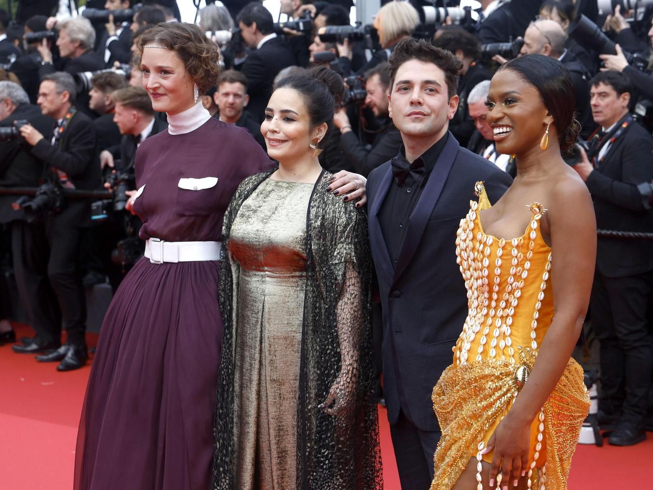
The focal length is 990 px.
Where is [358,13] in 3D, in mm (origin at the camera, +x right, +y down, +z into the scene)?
(243, -1738, 7463)

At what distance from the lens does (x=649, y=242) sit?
497 cm

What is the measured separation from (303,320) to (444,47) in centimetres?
288

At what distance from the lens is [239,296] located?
3154mm

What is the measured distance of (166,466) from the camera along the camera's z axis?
10.3 ft

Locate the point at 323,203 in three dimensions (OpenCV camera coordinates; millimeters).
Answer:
(-7, -126, 3023)

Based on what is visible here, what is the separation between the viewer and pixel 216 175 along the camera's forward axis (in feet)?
10.9

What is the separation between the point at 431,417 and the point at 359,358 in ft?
1.11

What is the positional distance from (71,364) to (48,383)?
347 mm

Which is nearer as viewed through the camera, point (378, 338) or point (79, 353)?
point (378, 338)

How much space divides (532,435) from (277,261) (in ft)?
3.65

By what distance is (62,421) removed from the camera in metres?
5.50

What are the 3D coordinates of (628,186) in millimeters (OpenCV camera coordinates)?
(1486, -286, 4826)

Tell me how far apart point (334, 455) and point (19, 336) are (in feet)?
18.4

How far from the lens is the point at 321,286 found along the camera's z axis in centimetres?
298

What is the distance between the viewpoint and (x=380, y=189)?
290 centimetres

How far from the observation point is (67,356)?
6.75 m

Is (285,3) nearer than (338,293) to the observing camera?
No

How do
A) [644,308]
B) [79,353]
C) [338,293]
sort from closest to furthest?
[338,293] → [644,308] → [79,353]

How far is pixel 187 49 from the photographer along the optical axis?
133 inches

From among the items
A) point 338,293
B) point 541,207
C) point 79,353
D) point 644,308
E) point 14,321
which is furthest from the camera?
point 14,321

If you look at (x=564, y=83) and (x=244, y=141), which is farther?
(x=244, y=141)

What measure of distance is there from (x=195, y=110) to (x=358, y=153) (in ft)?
6.67
